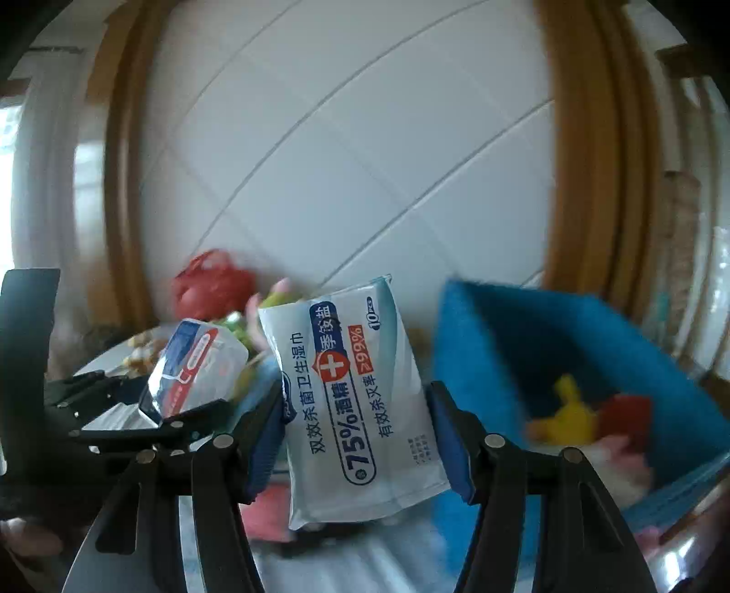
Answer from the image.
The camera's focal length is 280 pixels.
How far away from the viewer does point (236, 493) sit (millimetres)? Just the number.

62

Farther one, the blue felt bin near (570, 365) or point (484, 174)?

point (484, 174)

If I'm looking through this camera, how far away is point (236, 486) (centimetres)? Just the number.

6.3

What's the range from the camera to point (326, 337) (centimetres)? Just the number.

12.8

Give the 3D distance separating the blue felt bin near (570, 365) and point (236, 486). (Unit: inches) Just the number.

30.4

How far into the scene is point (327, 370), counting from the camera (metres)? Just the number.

0.120

